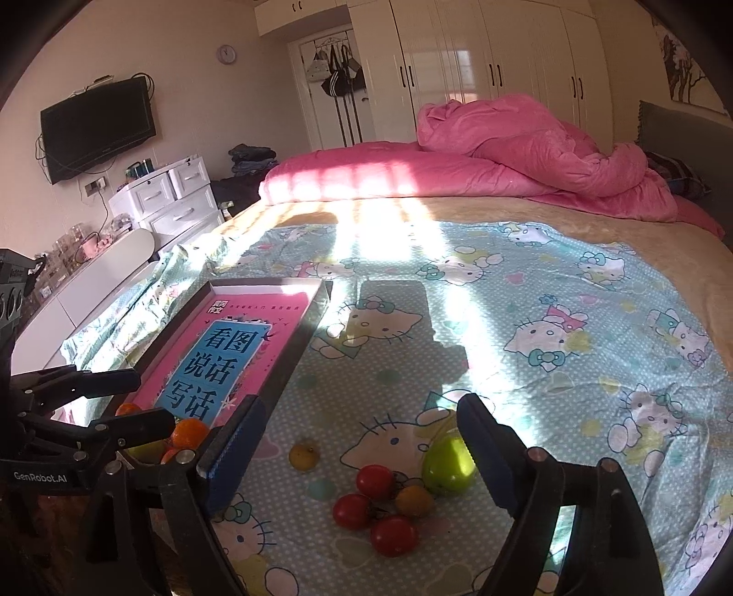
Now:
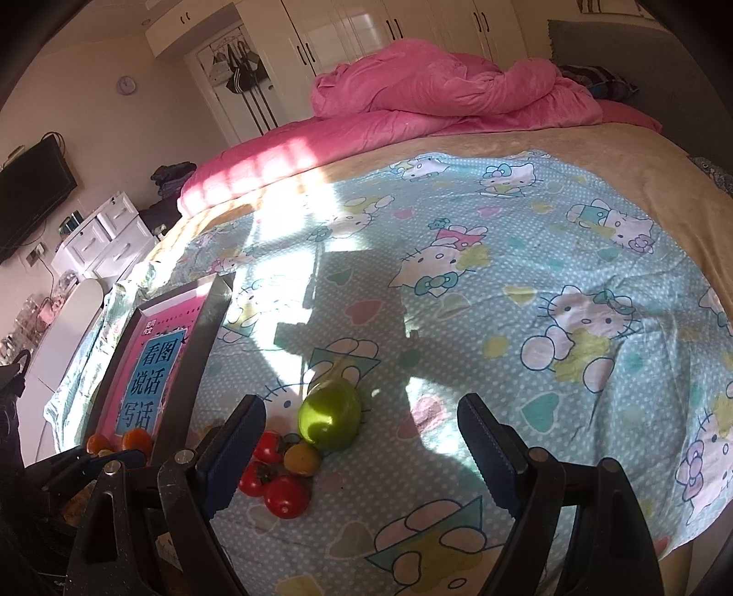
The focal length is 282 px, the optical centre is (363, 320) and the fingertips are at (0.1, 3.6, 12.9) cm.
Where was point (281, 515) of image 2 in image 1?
[388, 554]
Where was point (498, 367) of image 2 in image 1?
[591, 445]
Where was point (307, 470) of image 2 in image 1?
[420, 512]
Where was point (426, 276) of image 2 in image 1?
[538, 349]
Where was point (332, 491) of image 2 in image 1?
[438, 533]
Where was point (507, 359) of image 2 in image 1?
[598, 440]
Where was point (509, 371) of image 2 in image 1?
[599, 450]
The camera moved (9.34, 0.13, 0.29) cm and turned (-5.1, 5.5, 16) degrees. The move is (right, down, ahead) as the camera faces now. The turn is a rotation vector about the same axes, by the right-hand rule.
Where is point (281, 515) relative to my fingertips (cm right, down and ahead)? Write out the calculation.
In image 1: (388, 554)
Lens distortion: too large to triangulate
Depth by eye: about 14.4 cm
Right of the camera: about -5.3 cm
Down from the camera: about 12.6 cm
Offset = (right, down, depth) - fingertips = (-5.3, 12.6, 14.4) - (0.1, 3.6, 12.9) = (-5.4, 9.0, 1.5) cm
Between the fingers? no
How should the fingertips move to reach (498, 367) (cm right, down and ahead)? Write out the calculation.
In image 1: (591, 445)
Lens distortion: too large to triangulate
Depth by eye: about 17.3 cm
Right of the camera: about 9.1 cm
Down from the camera: about 3.2 cm
Offset = (right, down, depth) - fingertips = (9.1, 3.2, 17.3) - (0.1, 3.6, 12.9) = (9.0, -0.4, 4.4) cm
Between the fingers? no
